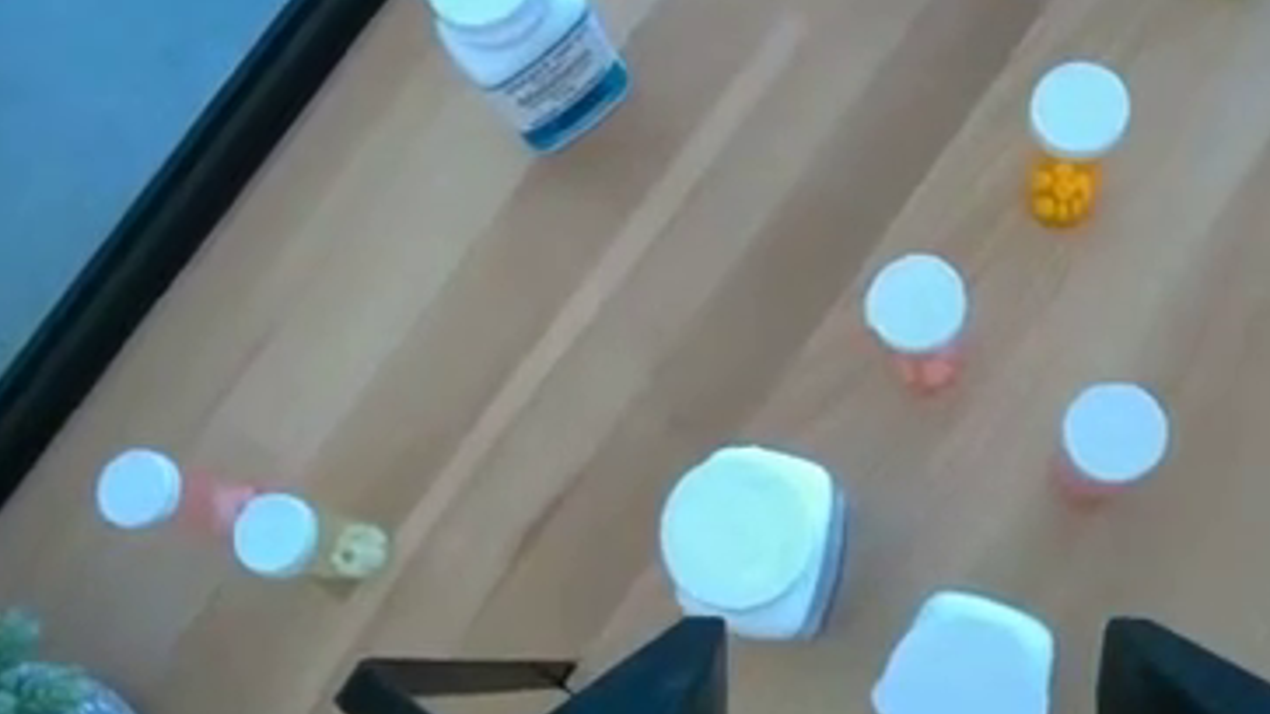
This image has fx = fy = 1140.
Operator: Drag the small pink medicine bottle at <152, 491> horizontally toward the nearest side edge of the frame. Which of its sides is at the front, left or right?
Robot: left
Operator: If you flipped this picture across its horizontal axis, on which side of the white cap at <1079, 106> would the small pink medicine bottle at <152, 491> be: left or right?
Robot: left
